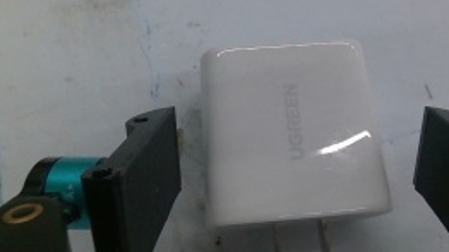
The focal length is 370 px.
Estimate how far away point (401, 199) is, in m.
0.119
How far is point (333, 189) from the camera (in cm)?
9.0
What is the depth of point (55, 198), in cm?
7.5
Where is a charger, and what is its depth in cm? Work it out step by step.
Pixel: (293, 162)
Edges: (206, 170), (381, 159)
Apparent span = √((381 - 206)² + (170 - 159)²) = 175 px
Actual span ≈ 4.4 cm
Distance from the camera = focal length × actual span / apparent span = 370 × 4.4 / 175 = 9.3 cm
